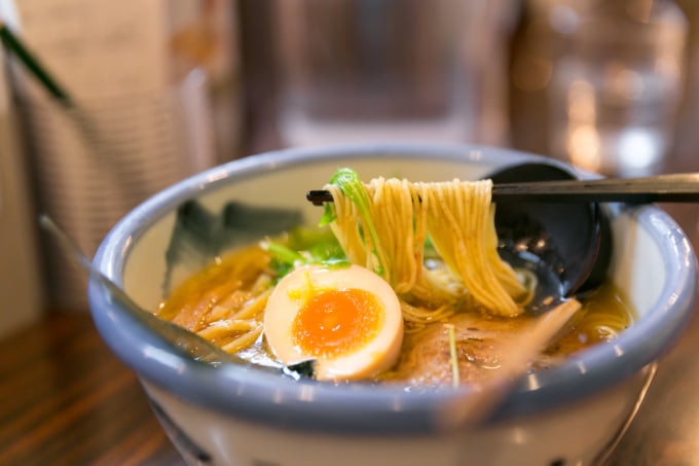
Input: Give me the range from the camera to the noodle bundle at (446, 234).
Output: about 39.0 cm
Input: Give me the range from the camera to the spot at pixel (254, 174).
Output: about 41.8 cm
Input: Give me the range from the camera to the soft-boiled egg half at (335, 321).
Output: about 35.6 cm
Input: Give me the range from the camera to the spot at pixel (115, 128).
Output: about 48.9 cm
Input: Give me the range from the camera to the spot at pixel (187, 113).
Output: about 52.2 cm
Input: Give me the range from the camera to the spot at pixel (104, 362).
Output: about 45.5 cm
